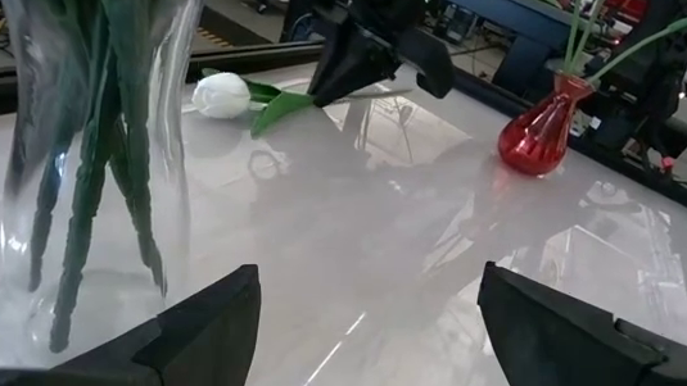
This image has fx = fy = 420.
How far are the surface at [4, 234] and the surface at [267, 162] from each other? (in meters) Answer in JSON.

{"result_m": 0.161}

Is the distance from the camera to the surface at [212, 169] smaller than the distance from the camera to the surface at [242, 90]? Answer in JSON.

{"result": true}

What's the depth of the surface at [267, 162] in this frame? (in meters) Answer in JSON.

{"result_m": 0.301}

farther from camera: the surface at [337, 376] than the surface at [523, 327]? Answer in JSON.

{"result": true}

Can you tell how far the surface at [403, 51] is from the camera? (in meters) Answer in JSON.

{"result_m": 0.348}

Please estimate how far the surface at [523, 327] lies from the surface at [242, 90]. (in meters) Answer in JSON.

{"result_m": 0.276}

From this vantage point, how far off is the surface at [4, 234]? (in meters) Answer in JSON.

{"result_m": 0.173}

